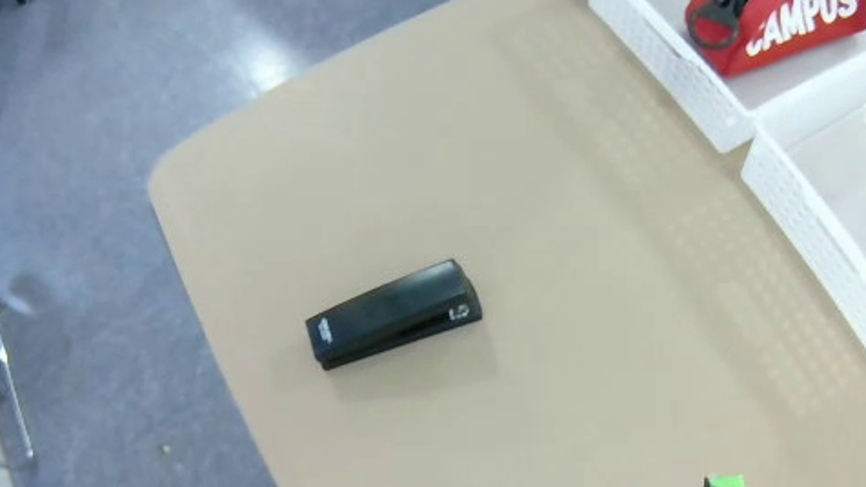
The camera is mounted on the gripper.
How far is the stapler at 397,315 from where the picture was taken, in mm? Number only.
430
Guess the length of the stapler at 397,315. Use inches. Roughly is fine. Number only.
5
